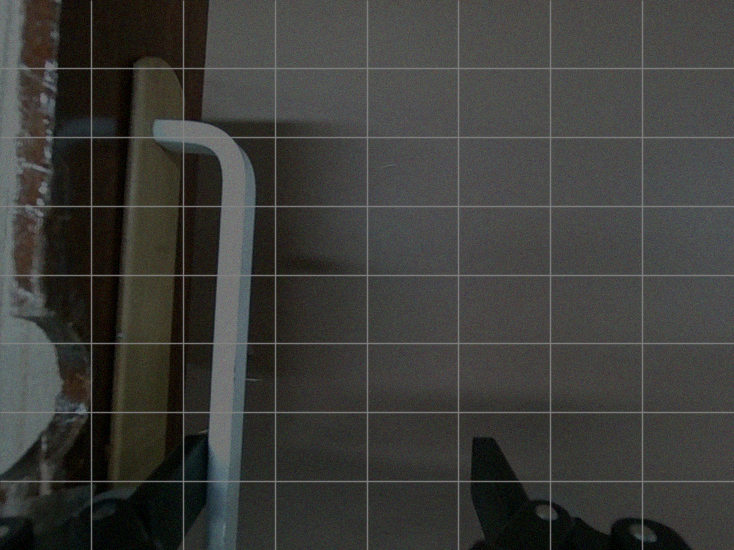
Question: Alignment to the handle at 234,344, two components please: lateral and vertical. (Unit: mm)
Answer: left by 33 / up by 44

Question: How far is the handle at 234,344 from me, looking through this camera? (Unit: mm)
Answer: 141

